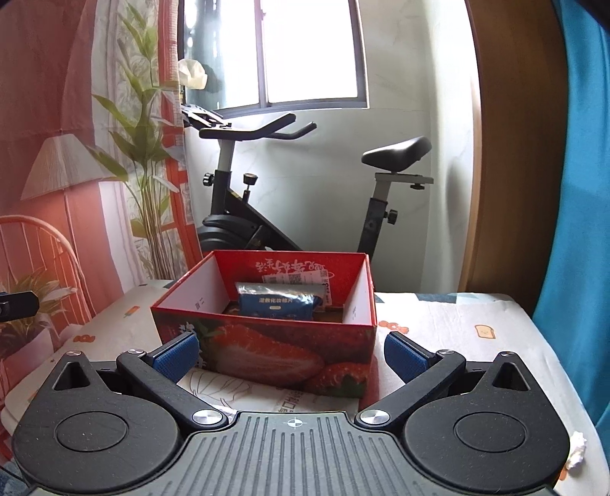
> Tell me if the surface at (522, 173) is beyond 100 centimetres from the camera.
no
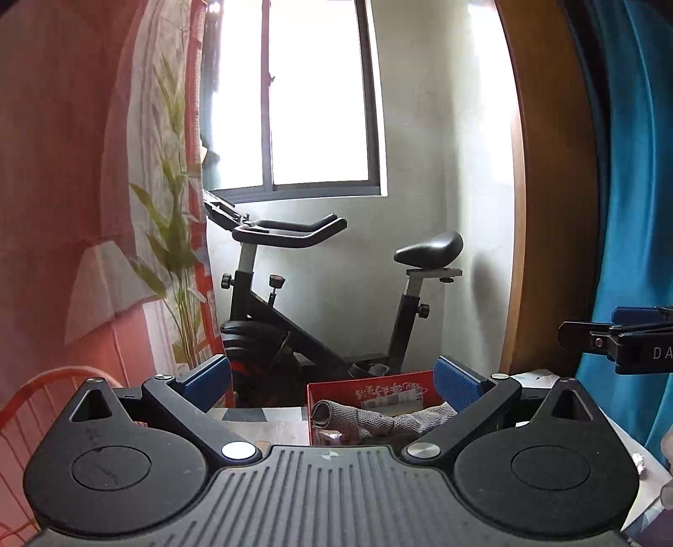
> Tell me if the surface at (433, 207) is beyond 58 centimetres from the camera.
yes
